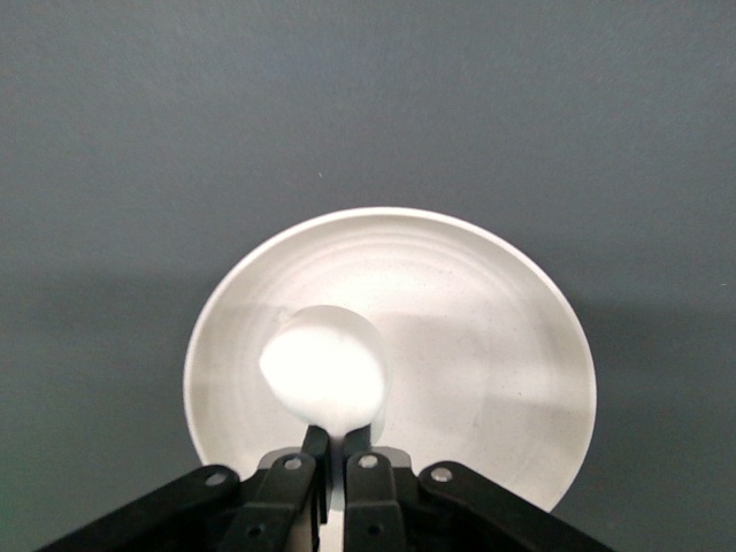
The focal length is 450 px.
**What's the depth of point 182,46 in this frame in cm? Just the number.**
20.6

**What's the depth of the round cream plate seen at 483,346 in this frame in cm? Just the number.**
23.2

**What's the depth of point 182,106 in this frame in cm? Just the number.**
21.3

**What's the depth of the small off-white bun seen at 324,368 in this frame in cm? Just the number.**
14.2

